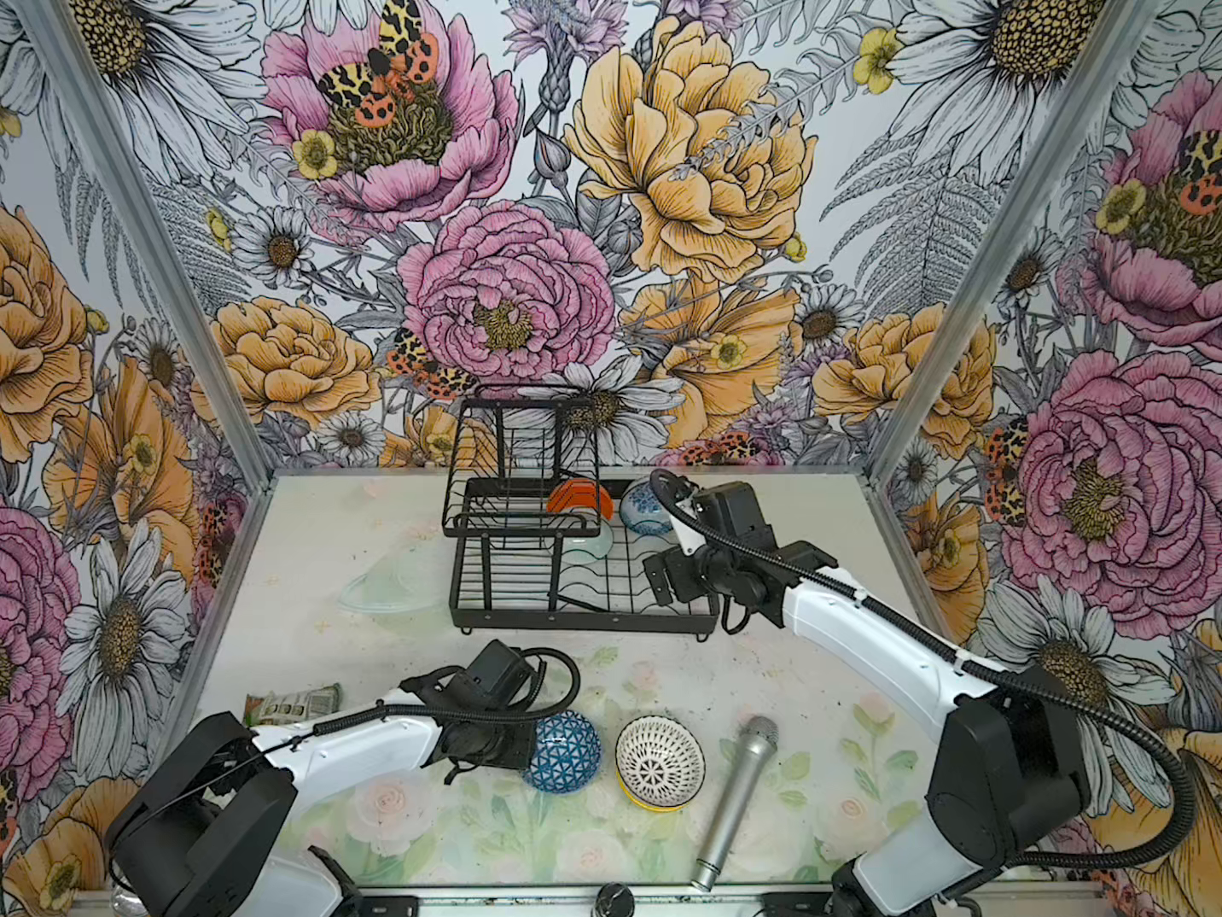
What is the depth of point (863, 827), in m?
0.836
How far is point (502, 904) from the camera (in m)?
0.790
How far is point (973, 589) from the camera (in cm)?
101.4
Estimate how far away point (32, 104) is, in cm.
72.0
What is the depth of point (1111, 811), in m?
0.777
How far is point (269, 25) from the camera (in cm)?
74.8
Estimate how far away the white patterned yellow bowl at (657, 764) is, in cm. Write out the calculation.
Opposite edges: (624, 731), (690, 796)
True size: about 11.2 cm
Size in the image = sqrt((690 - 624)^2 + (796 - 731)^2) = 93 px
Focal length: about 650 px
Distance = focal length * true size / size in the image = 650 * 11.2 / 93 = 78.3 cm
